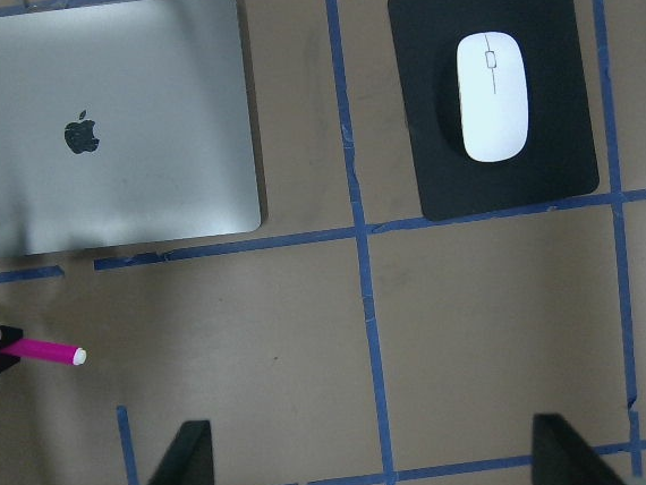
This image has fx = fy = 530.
<question>Is the mouse at (493, 82) less than 88 cm away from where the picture was taken? Answer yes or no.</question>
<answer>Yes</answer>
<question>In three-dimensional space, how far apart are the mouse at (493, 82) and the surface at (608, 49) in centimetres?</question>
<answer>11.8</answer>
<question>How far is the surface at (299, 343) from where the picture was taken in centimetres?</question>
<answer>49.8</answer>
<question>Estimate how far the surface at (534, 297) lies from the surface at (406, 253) in the physical scene. Give it in centimetres.</question>
<answer>12.7</answer>
<question>Guess how far the surface at (572, 456) is from the lens. Give it in centimetres.</question>
<answer>12.0</answer>
<question>Work out how far the surface at (265, 64) is from the camera's viewpoint. Give it in centimetres.</question>
<answer>47.6</answer>
<question>Under 80 cm from the camera, the surface at (406, 253)? Answer yes or no.</question>
<answer>Yes</answer>
<question>The surface at (124, 357) — depth in centimetres?</question>
<answer>50.2</answer>
